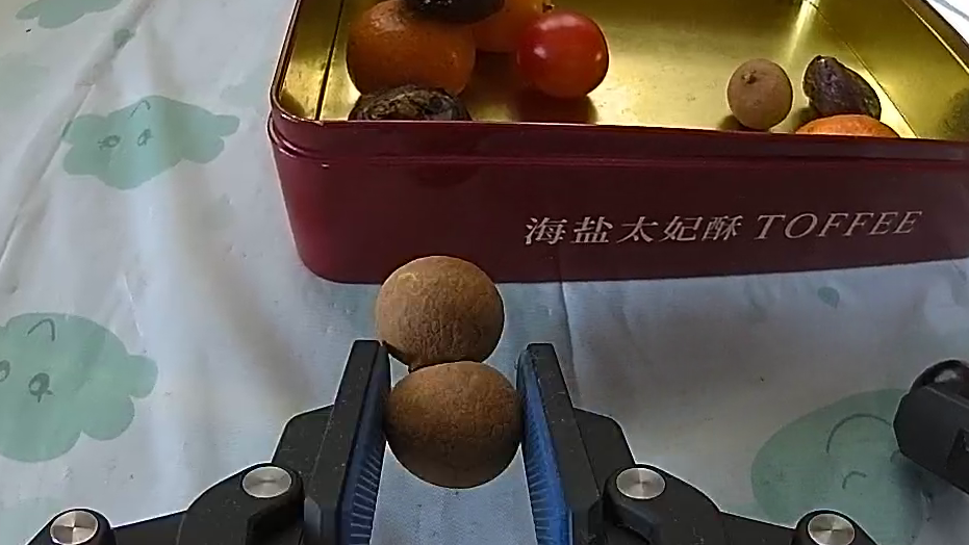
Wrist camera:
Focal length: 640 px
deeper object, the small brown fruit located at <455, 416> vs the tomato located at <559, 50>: the tomato
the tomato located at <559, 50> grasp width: 0.03 metres
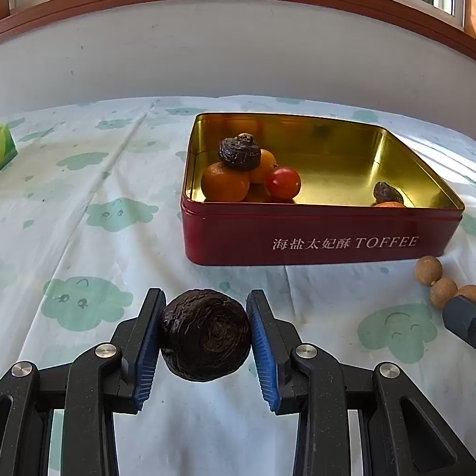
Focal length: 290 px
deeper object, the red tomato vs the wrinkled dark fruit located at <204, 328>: the red tomato
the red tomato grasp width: 0.03 metres
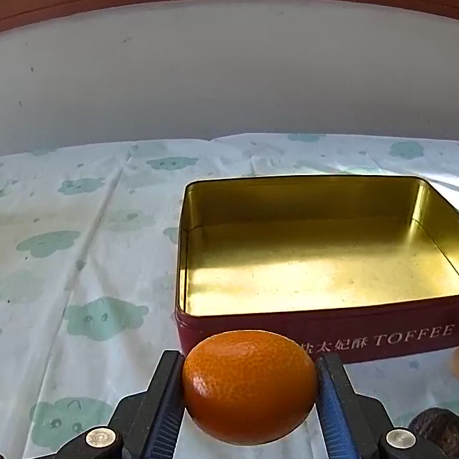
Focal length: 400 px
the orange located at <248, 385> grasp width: 0.04 metres
